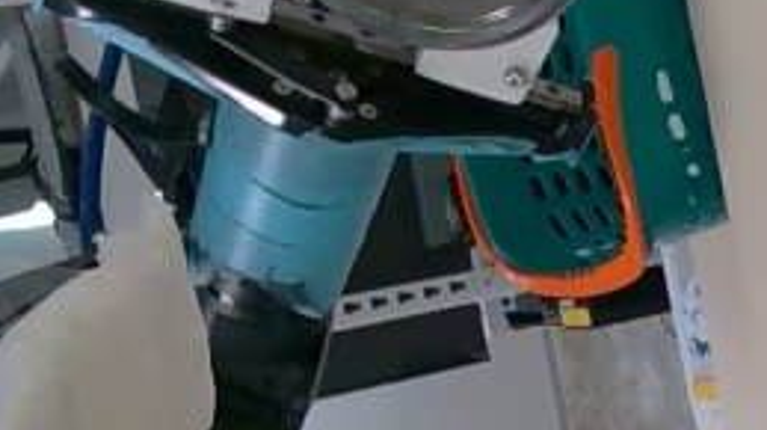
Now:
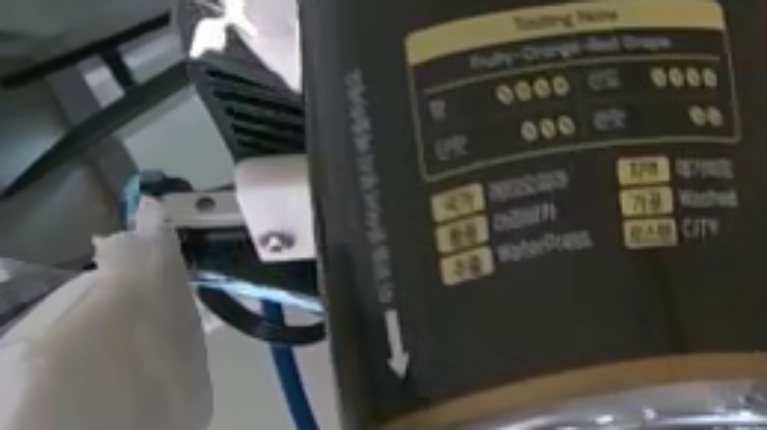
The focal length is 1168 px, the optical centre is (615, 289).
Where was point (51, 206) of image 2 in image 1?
out of view
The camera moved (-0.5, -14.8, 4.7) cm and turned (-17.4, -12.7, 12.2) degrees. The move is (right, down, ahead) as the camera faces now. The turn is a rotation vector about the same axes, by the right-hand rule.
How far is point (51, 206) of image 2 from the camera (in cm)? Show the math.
Same point in image 1: out of view, so can't triangulate
Depth by eye ≈ 133.6 cm
